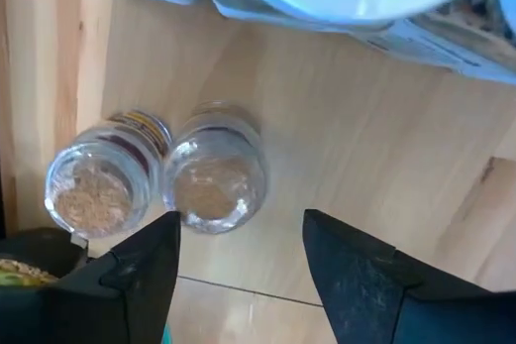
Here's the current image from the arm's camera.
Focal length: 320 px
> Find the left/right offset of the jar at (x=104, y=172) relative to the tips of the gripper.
4.7 centimeters left
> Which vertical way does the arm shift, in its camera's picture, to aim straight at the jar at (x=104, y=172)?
up
